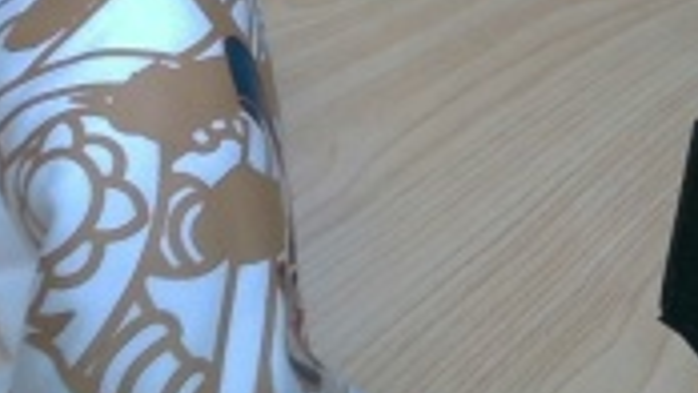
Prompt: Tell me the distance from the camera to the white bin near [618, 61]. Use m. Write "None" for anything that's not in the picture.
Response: None

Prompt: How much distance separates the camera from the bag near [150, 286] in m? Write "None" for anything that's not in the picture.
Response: 0.144

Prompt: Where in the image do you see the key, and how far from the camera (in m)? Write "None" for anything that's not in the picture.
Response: None

